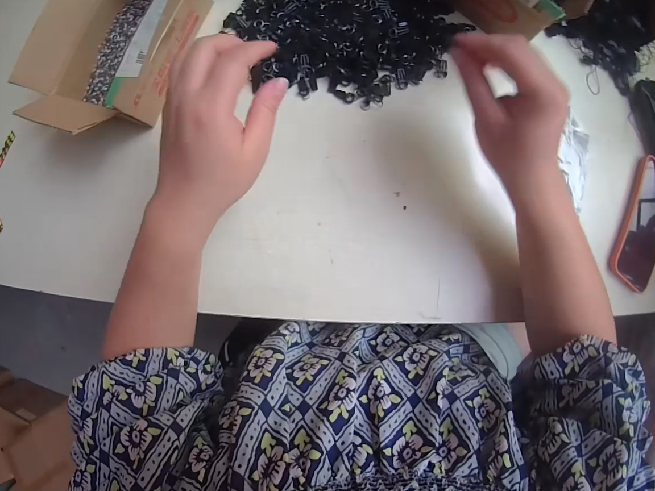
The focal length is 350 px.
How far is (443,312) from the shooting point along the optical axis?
331 mm

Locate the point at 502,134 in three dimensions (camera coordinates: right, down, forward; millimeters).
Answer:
(112, -71, 197)

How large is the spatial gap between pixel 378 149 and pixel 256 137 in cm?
14.7

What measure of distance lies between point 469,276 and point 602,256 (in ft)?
0.578

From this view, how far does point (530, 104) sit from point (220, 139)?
18.9 centimetres

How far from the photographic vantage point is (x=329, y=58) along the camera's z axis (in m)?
0.307

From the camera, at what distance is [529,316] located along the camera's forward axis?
0.963ft

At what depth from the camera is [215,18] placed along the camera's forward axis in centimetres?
32.2

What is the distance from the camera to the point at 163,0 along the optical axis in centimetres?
23.0

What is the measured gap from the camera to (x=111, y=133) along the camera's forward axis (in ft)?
1.115

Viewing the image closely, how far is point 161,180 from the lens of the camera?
0.713 ft

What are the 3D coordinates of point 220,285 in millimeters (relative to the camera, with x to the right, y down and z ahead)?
(-107, 40, 337)

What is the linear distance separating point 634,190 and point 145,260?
525 millimetres

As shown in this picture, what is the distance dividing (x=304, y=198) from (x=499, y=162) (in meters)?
0.183

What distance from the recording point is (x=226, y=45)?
0.615ft

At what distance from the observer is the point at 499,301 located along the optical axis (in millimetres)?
325

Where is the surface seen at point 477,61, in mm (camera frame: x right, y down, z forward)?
(98, -119, 190)
